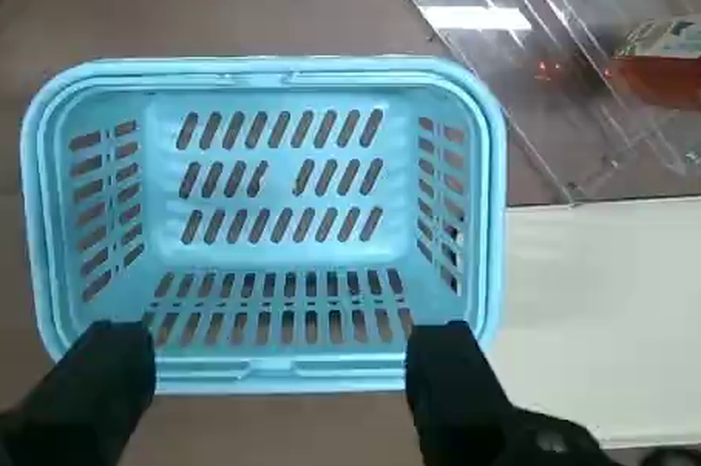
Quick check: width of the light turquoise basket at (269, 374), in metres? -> ~0.321 metres.
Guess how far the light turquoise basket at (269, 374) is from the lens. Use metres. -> ~0.426 metres.
